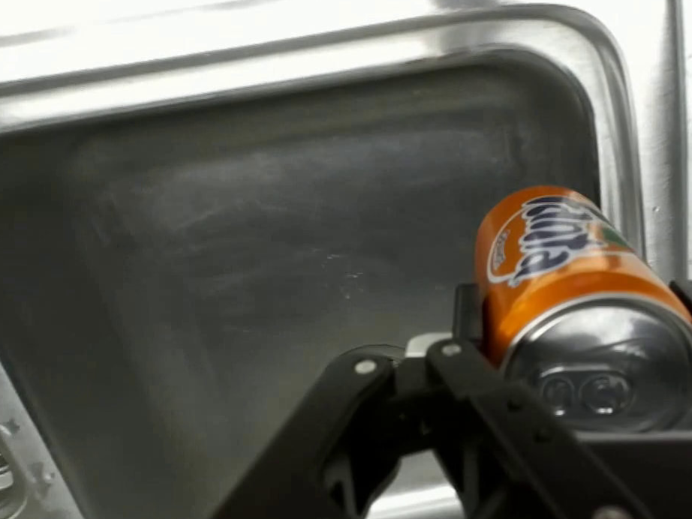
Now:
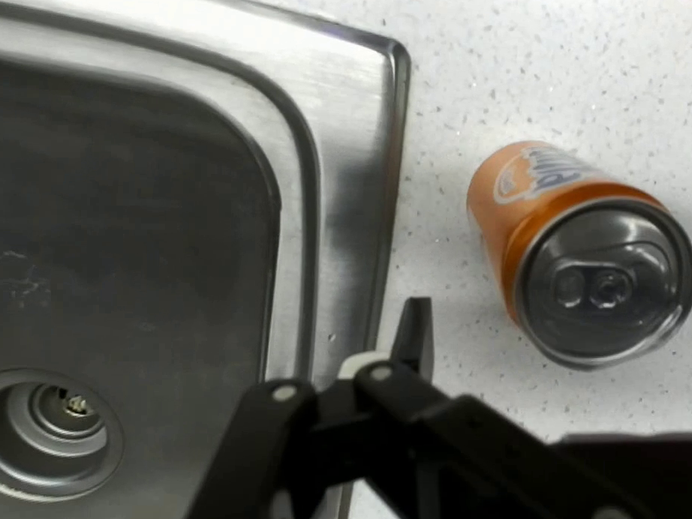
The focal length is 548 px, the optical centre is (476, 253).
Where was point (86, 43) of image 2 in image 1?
[442, 33]
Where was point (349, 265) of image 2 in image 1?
[658, 144]
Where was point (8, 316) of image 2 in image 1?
[340, 308]
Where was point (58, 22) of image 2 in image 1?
[424, 23]
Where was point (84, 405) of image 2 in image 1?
hidden
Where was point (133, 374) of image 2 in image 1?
[439, 328]
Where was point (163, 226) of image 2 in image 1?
[438, 197]
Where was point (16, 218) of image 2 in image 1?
[331, 227]
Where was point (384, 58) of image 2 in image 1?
out of view
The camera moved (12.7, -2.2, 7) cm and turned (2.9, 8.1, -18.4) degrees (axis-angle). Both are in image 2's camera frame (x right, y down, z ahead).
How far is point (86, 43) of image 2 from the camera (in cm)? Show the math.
Match in image 1: (442, 33)
Lens distortion: small
Corrected for the turn = (442, 33) rotated by (-2.9, -8.1, 18.4) degrees = (433, 51)
Shift in x = 433 - 86 = 347 px
Pixels from centre = 433 - 476 = -43 px
Depth = (focal length * move right - pixels from centre * move ahead) / shift = (548 * 12.7 - (-43) * 7) / 347 = (6959.6 - (-301)) / 347 = 7260.6 / 347 = 20.9 cm
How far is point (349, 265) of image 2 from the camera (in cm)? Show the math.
Match in image 1: (658, 144)
Lens distortion: small
Corrected for the turn = (658, 144) rotated by (-2.9, -8.1, 18.4) degrees = (595, 224)
Shift in x = 595 - 349 = 246 px
Pixels from centre = 595 - 476 = 119 px
Depth = (focal length * move right - pixels from centre * move ahead) / shift = (548 * 12.7 - 119 * 7) / 246 = (6959.6 - 833) / 246 = 6126.6 / 246 = 24.9 cm
